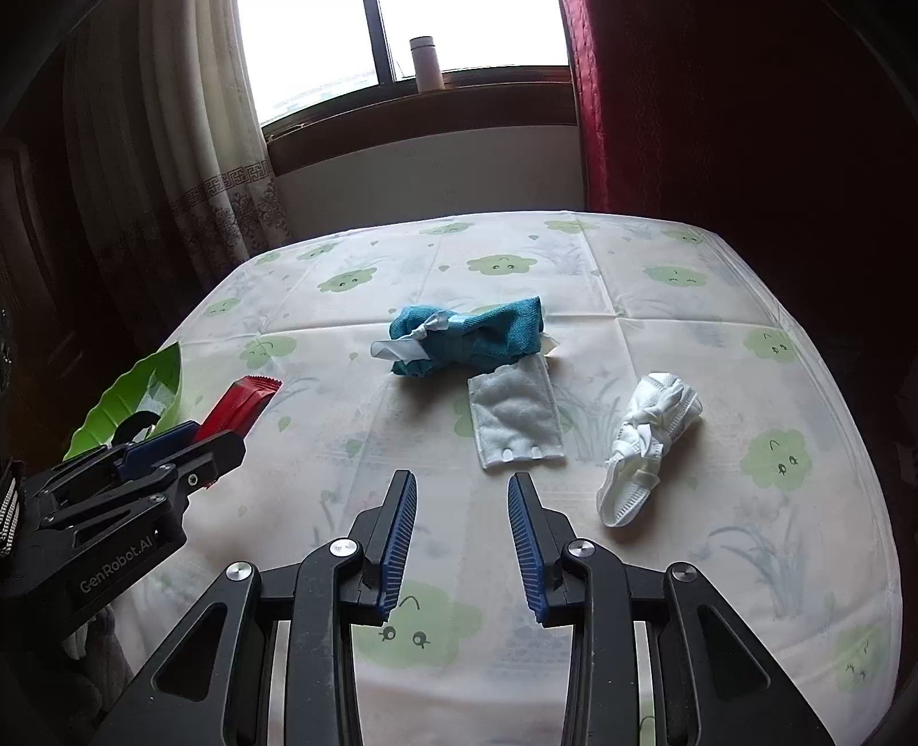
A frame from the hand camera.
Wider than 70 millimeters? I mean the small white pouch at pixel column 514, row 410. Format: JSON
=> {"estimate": false}
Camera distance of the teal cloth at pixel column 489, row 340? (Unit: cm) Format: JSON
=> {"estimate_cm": 21.1}
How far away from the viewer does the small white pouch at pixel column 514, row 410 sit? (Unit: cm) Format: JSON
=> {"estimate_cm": 19.2}
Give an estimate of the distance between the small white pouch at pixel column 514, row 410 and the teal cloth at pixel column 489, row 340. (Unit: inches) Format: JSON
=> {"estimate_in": 1.8}
